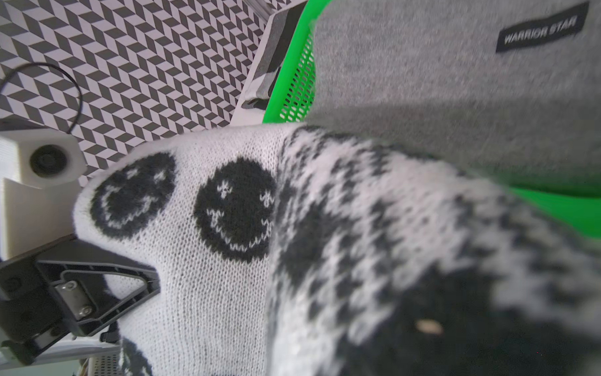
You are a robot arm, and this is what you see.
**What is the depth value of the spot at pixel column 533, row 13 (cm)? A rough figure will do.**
16 centimetres

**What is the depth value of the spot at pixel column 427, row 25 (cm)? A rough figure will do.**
21 centimetres

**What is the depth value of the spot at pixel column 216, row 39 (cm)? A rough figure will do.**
67 centimetres

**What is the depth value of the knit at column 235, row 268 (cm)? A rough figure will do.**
14 centimetres

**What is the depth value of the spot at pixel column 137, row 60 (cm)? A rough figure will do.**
56 centimetres

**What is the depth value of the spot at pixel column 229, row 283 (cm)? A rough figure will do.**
14 centimetres

